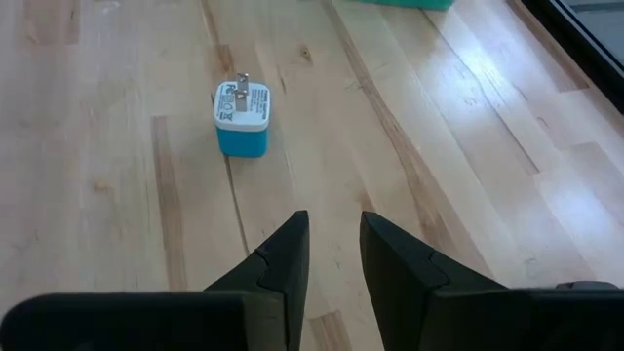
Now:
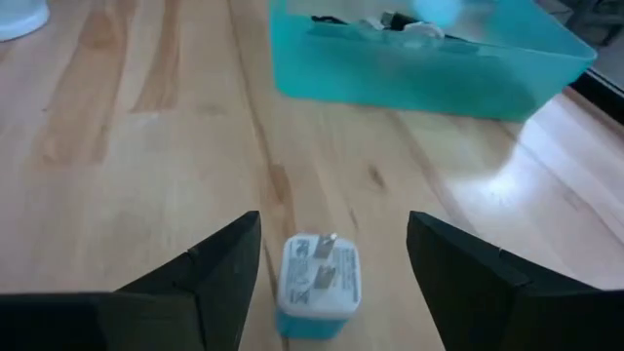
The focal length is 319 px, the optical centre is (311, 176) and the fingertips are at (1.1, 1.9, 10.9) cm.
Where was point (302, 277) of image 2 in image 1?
[228, 105]
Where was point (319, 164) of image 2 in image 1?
[258, 43]
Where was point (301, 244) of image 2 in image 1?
[229, 86]
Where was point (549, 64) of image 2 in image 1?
out of view
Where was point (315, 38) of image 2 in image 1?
out of view
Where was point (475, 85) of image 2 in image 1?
out of view
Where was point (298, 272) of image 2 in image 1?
[226, 102]
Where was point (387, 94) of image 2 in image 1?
out of view
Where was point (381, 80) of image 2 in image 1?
out of view
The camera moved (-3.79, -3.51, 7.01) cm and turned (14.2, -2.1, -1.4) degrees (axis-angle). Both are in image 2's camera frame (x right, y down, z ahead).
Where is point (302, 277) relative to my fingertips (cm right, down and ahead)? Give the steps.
Same point in image 1: (228, 105)
Lens distortion: small
With the camera's turn undone = (228, 105) rotated by (-14.2, 2.1, 1.4) degrees = (243, 184)
Parallax in y = 184 − 277 = -93 px
Pixels from centre = 184 − 176 = 8 px
Depth = (focal length × move down − pixels from centre × move ahead) / parallax = (319 × (-3.51) − 8 × 7.01) / (-93) = (-1119.69 − 56.08) / (-93) = -1175.77 / (-93) = 12.6 cm
Right of the camera = (x − centre x) × depth / focal length = (302 − 311) × 12.6 / 319 = -0.4 cm
Down from the camera = (y − centre y) × depth / focal length = (277 − 176) × 12.6 / 319 = 4.0 cm
From the fingertips = (right, down, depth) − fingertips = (-0.4, 4.0, 12.6) − (1.1, 1.9, 10.9) = (-1.5, 2.1, 1.7) cm
Between the fingers? no
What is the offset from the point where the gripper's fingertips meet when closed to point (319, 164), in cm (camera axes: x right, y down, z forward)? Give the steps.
Same point in image 1: (258, 43)
Lens distortion: small
With the camera's turn undone = (258, 43) rotated by (-14.2, 2.1, 1.4) degrees = (275, 128)
Parallax in x = 275 − 319 = -44 px
Pixels from centre = 275 − 311 = -36 px
Depth = (focal length × move right − pixels from centre × move ahead) / parallax = (319 × (-3.79) − (-36) × 7.01) / (-44) = (-1209.01 − (-252.36)) / (-44) = -956.65 / (-44) = 21.7 cm
Right of the camera = (x − centre x) × depth / focal length = (319 − 311) × 21.7 / 319 = 0.5 cm
Down from the camera = (y − centre y) × depth / focal length = (164 − 176) × 21.7 / 319 = -0.8 cm
From the fingertips = (right, down, depth) − fingertips = (0.5, -0.8, 21.7) − (1.1, 1.9, 10.9) = (-0.6, -2.7, 10.8) cm
Between the fingers? no
